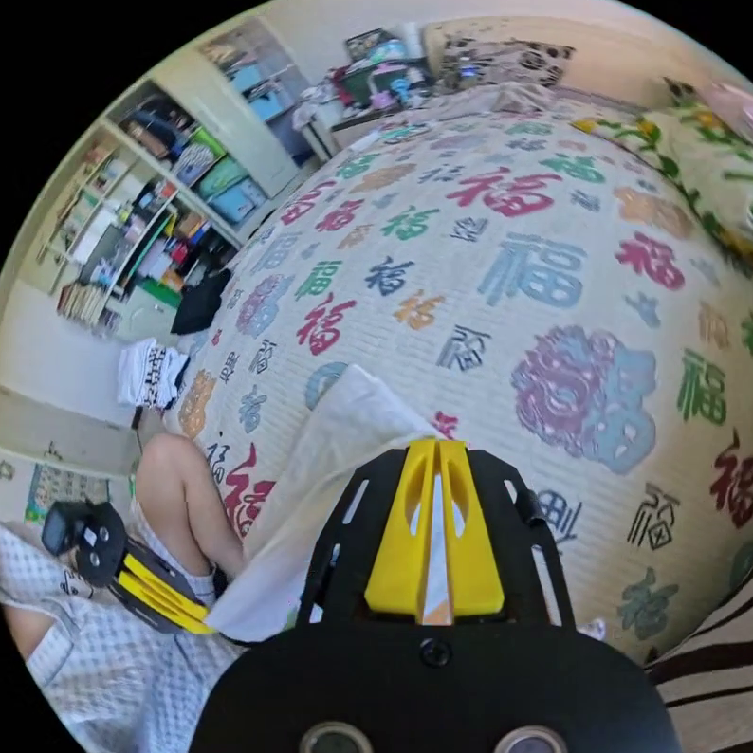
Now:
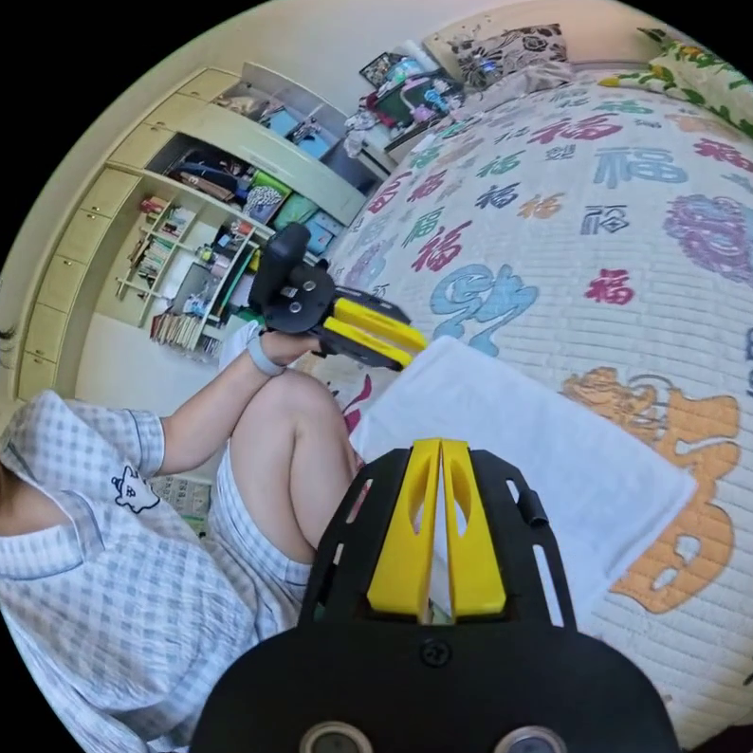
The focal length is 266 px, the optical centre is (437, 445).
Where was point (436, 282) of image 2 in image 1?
[311, 369]
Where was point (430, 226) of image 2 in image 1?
[323, 283]
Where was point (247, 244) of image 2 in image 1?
[167, 208]
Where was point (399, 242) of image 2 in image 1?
[294, 288]
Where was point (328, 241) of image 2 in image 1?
[247, 212]
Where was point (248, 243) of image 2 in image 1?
[168, 207]
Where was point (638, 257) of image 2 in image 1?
[473, 407]
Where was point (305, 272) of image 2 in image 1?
moved
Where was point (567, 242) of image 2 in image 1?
[421, 370]
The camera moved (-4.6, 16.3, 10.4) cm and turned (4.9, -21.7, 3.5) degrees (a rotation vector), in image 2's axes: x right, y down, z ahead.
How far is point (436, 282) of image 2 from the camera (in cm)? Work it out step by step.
Same point in image 1: (311, 369)
Lens distortion: too large to triangulate
Depth: about 35.7 cm
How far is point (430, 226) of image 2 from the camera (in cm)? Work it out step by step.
Same point in image 1: (323, 283)
Lens distortion: too large to triangulate
Depth: about 42.1 cm
